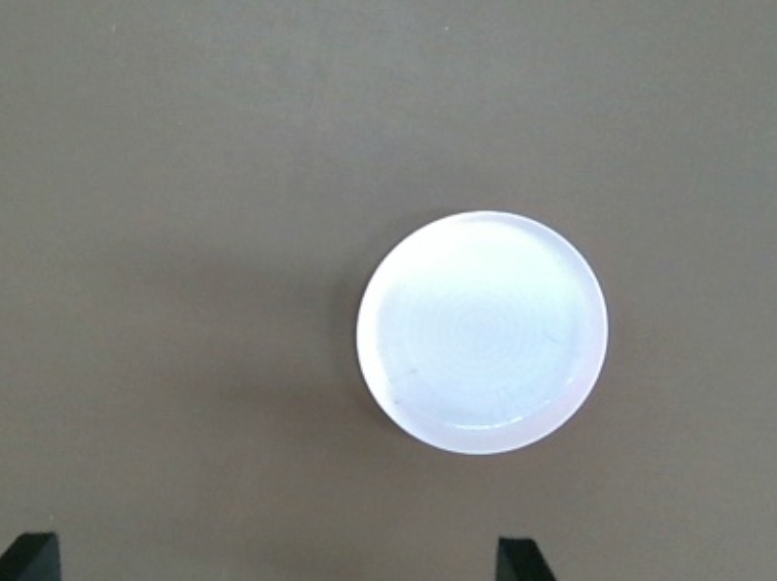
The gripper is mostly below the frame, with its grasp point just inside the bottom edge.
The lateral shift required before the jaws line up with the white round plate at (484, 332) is 0.128 meters right.
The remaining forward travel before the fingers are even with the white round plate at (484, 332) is 0.399 meters.
